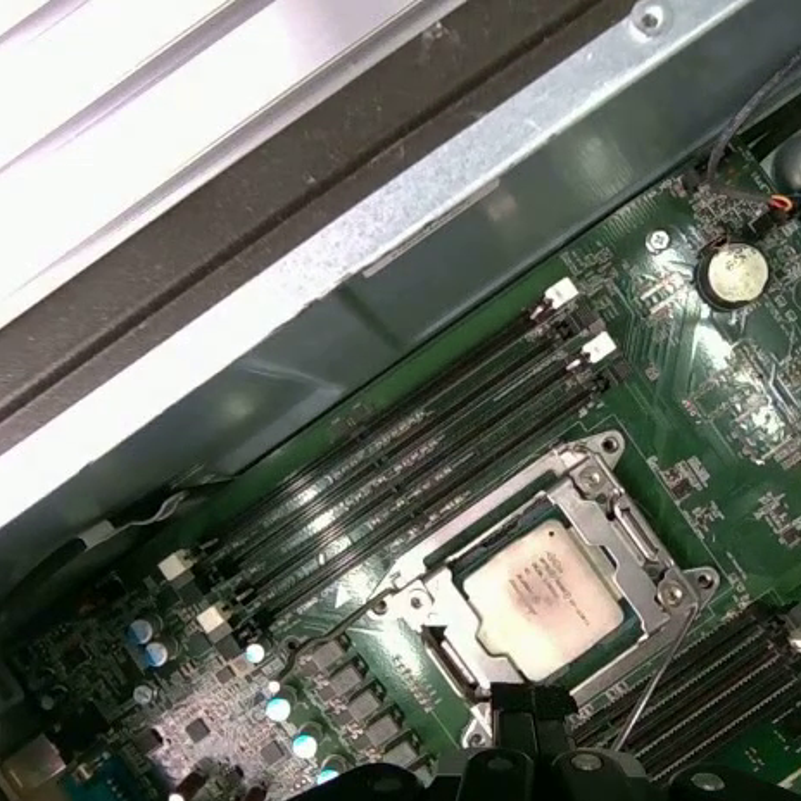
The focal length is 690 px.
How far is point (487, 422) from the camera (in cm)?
22.6
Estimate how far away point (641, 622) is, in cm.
22.2
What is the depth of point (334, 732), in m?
0.23
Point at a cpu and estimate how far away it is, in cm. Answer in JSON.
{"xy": [544, 591], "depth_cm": 22.1}
